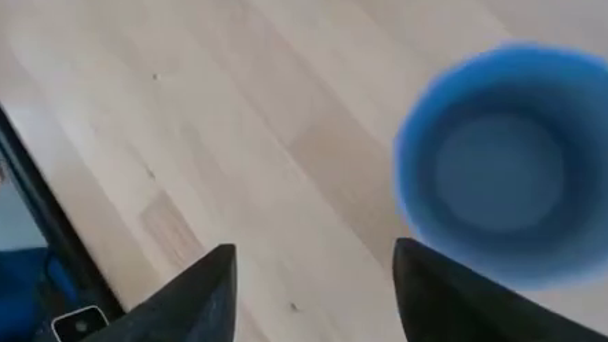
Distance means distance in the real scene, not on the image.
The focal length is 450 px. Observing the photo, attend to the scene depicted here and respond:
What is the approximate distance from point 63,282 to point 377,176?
258mm

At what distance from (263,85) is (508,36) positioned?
0.146 metres

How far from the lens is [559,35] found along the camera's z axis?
24.1 centimetres

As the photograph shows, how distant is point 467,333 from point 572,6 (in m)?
0.227

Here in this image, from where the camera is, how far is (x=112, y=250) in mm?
343

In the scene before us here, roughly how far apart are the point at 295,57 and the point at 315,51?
14 mm

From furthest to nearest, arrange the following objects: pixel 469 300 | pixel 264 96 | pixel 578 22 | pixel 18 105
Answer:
pixel 18 105 → pixel 264 96 → pixel 578 22 → pixel 469 300

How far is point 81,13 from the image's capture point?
1.163ft

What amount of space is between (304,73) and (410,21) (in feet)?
0.228

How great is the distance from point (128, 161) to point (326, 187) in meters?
0.160

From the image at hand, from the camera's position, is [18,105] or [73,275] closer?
[73,275]

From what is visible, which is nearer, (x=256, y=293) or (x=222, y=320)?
(x=222, y=320)

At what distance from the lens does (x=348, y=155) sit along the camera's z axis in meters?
0.278

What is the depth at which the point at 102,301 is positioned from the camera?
1.094 ft

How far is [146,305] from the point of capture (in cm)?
7.0

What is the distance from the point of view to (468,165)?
0.816 feet

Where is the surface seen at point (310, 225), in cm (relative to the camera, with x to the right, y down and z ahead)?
(0.3, 3.5, 28.6)

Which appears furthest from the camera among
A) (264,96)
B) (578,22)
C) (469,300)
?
(264,96)

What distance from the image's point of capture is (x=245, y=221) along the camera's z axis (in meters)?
0.303

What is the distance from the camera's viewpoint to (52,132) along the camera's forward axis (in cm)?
36.6

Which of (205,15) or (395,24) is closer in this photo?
(395,24)

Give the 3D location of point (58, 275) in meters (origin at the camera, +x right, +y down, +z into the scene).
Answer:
(-0.198, 0.084, 0.342)

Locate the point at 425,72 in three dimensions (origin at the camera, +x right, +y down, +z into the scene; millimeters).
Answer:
(69, -56, 263)
